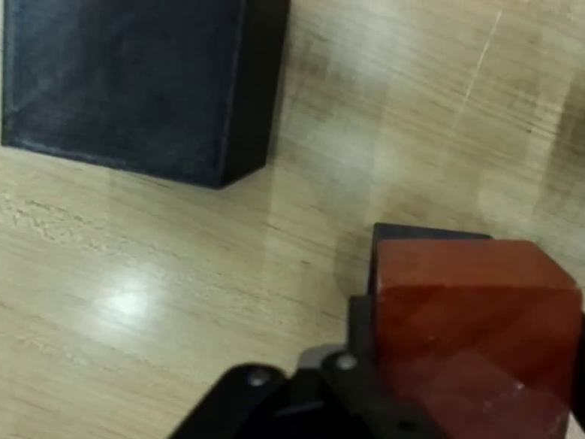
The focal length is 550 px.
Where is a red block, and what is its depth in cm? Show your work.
Location: (477, 298)
Edges: (377, 346), (575, 349)
Size in the image = √((575 - 377)² + (349 - 346)²) = 198 px
True size ≈ 4.9 cm
Distance from the camera = focal length × true size / size in the image = 550 × 4.9 / 198 = 13.6 cm
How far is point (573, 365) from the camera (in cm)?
13.9
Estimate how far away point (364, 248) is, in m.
0.238
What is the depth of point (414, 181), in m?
0.229
